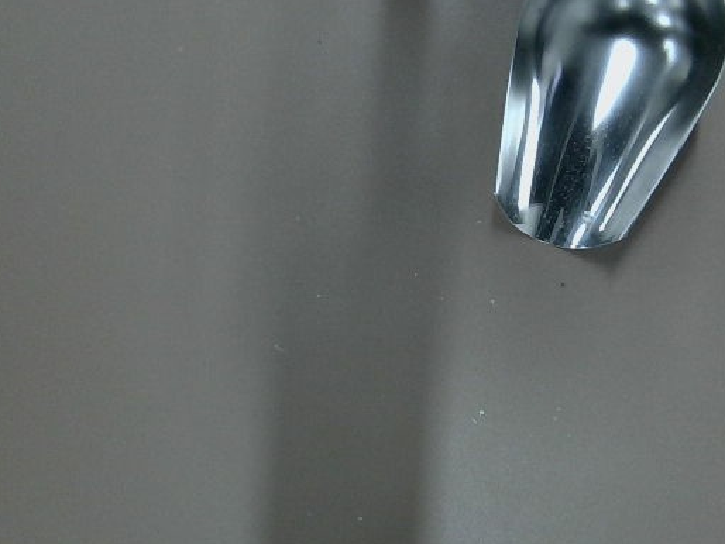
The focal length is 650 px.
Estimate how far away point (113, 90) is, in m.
0.366
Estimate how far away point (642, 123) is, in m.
0.313
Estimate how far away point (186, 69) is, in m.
0.362
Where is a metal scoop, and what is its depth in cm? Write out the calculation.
Location: (625, 26)
Edge pixels: (510, 73), (703, 110)
Apparent size = √((703 - 510)² + (110 - 73)²) = 197 px
Real size ≈ 9.4 cm
Distance = focal length · real size / apparent size = 650 · 9.4 / 197 = 31.0 cm
